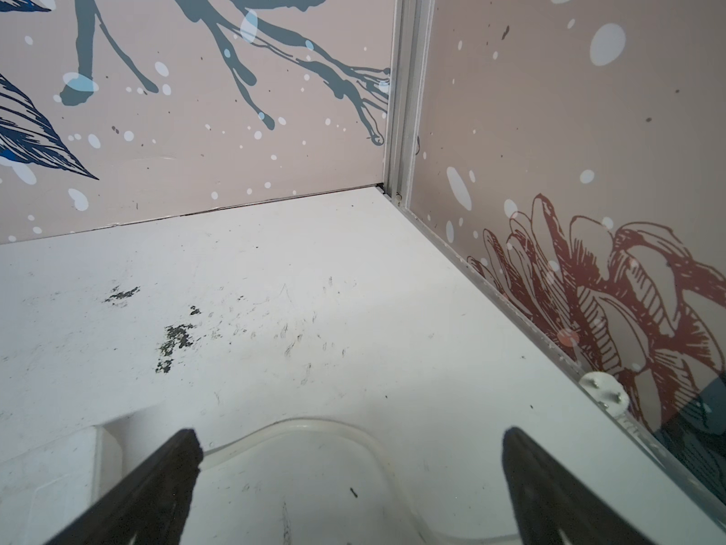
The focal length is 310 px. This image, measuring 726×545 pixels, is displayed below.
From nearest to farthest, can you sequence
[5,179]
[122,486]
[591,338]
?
[122,486], [591,338], [5,179]

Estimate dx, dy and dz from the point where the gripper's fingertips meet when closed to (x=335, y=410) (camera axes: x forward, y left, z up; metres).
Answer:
(0.117, 0.014, -0.040)

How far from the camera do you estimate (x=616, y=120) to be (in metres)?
0.222

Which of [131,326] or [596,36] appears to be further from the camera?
[131,326]

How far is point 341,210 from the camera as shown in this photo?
0.431 meters

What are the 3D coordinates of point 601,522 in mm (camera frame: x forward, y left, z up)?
(63, -47, -46)

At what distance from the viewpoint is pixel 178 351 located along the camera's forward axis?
241mm

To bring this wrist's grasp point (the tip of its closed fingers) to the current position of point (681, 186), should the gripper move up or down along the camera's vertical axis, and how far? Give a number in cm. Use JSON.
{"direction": "up", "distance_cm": 10.0}

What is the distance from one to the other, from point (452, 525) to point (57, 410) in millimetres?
262

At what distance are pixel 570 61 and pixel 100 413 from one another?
419mm

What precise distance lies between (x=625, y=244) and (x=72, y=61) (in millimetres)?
560

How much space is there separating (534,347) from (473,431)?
97 mm

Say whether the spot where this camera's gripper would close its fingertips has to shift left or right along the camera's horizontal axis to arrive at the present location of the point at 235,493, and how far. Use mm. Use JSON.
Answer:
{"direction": "left", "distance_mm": 67}

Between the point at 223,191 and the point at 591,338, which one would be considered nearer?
the point at 591,338

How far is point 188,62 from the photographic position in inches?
14.10

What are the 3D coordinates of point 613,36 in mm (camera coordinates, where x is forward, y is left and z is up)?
(211, -169, 149)

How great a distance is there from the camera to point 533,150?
0.290 m

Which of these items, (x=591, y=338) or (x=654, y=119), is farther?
(x=591, y=338)

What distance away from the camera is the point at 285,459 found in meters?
0.187

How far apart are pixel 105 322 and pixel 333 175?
35.7 centimetres

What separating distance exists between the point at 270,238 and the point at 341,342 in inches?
6.86

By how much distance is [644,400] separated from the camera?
256mm

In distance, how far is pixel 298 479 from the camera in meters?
0.179

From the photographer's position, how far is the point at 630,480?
0.190m

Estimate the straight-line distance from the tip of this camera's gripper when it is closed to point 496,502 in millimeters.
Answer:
135

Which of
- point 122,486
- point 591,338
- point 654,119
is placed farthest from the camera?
point 591,338

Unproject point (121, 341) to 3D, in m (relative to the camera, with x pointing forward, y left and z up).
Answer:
(0.245, 0.200, -0.053)
